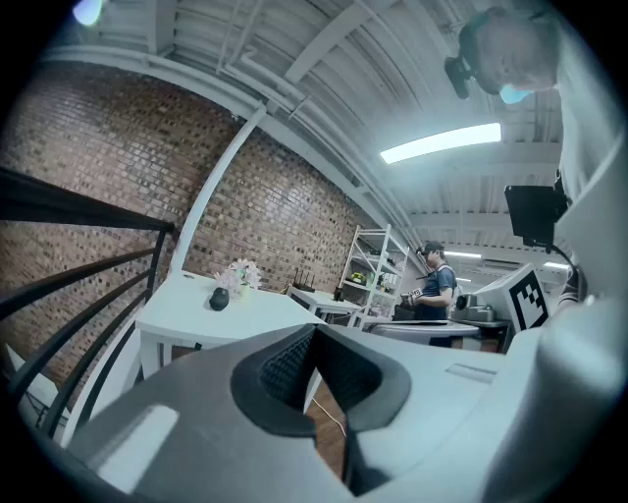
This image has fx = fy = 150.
Taking the case near (220,300) as the reference, the spot at (379,240) is farther away by 6.2 ft.
The depth of the spot at (245,137) is 3.9 ft.
The picture puts the spot at (190,150) at a depth of 3.3 ft.
The camera sees the spot at (235,166) at a depth of 4.3 ft.
Measured from the camera, the spot at (437,223) is 8.1 ft away.
In camera coordinates, the spot at (242,251) has a depth of 4.7 ft.
The segment joining the case near (220,300) and the spot at (437,223) has a length of 11.6 ft.
